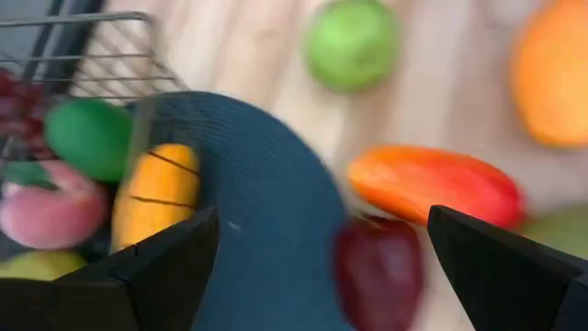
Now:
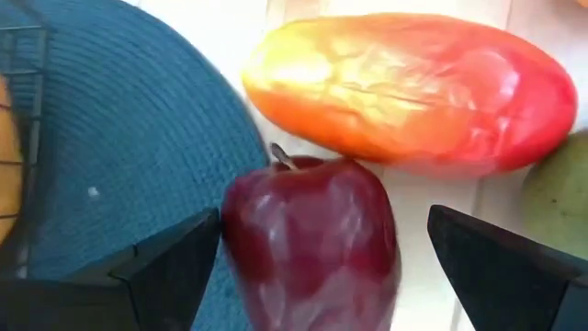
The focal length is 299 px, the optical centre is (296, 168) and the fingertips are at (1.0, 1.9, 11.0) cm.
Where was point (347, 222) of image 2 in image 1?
[403, 254]
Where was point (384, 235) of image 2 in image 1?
[421, 262]
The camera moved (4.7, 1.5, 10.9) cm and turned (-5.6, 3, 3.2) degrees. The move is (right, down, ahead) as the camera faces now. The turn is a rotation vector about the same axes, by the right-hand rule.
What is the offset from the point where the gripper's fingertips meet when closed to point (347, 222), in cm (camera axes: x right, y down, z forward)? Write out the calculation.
In image 1: (403, 254)
Lens distortion: small
With the camera's turn undone = (403, 254) rotated by (5.6, -3, -3.2) degrees = (387, 217)
Parallax in x = 387 - 347 = 40 px
Pixels from centre = 387 - 296 = 91 px
Depth = (focal length · move right - pixels from centre · move ahead) / parallax = (299 · 4.7 - 91 · 10.9) / 40 = (1405.3 - 991.9) / 40 = 413.4 / 40 = 10.3 cm
Right of the camera = (x - centre x) · depth / focal length = (347 - 296) · 10.3 / 299 = 1.8 cm
Down from the camera = (y - centre y) · depth / focal length = (222 - 168) · 10.3 / 299 = 1.9 cm
From the fingertips = (right, down, depth) - fingertips = (1.8, 1.9, 10.3) - (1.0, 1.9, 11.0) = (0.8, 0.0, -0.7) cm
Between the fingers? yes
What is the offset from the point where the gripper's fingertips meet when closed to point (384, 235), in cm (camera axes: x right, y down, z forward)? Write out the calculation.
In image 1: (421, 262)
Lens distortion: small, but the point shifts too little to triangulate reliably
Depth ≈ 10.5 cm
Right of the camera = (x - centre x) · depth / focal length = (384 - 296) · 10.5 / 299 = 3.1 cm
Down from the camera = (y - centre y) · depth / focal length = (235 - 168) · 10.5 / 299 = 2.4 cm
From the fingertips = (right, down, depth) - fingertips = (3.1, 2.4, 10.5) - (1.0, 1.9, 11.0) = (2.1, 0.5, -0.5) cm
Between the fingers? maybe
